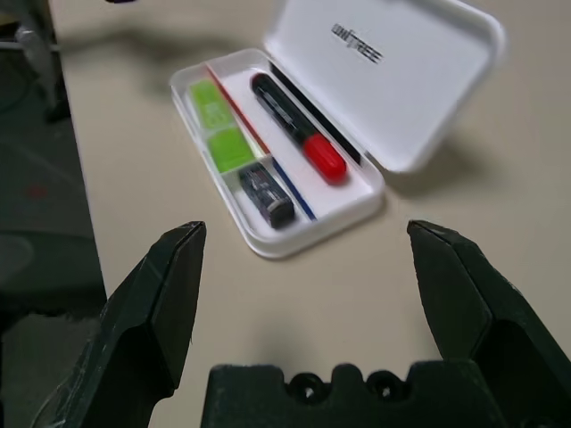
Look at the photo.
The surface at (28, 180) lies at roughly 135.9 centimetres from the camera.
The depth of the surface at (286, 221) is 20.0 centimetres.
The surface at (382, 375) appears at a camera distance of 6.4 centimetres.
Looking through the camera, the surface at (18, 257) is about 38.0 centimetres away.
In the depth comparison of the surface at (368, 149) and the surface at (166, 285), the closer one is the surface at (166, 285).
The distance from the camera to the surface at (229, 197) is 20.9 centimetres.
